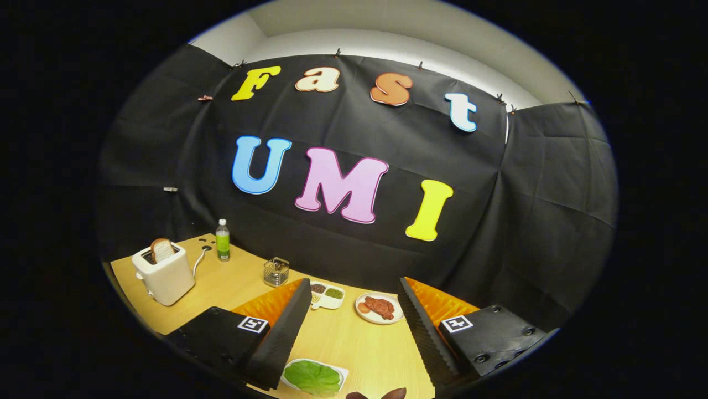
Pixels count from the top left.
Depth of point [364, 180] from the viewer (centimetres)? A rough figure will do.

About 74 cm

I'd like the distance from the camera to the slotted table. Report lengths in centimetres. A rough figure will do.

Slotted table not found

How far back from the lens is point [369, 131] (centimetres)? A rough figure will do.

About 72 cm

Locate a square black-and-white marker tag with one point.

[253, 323]

Where in the image can you see the green-labelled bottle?

[222, 240]

